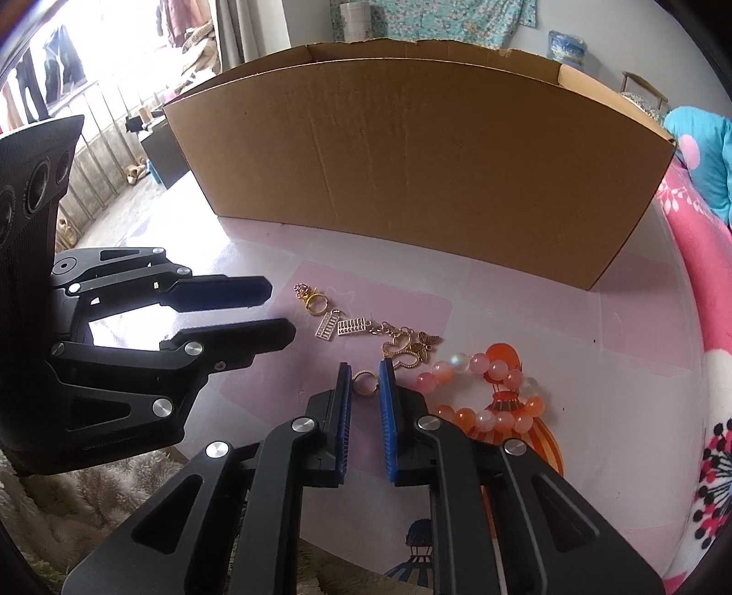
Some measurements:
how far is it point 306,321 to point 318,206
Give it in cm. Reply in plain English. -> Around 7.8 centimeters, point to point.
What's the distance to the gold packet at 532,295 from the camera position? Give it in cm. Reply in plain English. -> I don't see any gold packet in this image.
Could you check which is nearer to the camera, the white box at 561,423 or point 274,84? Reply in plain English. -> I can't spot any white box.
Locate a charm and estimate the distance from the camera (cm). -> 314,299, 16.7 centimeters
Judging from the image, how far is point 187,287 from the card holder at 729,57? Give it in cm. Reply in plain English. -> This photo doesn't show any card holder.
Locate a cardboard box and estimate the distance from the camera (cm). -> 411,160, 12.7 centimeters
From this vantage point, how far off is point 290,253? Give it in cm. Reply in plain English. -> Maybe 19.1 centimeters.
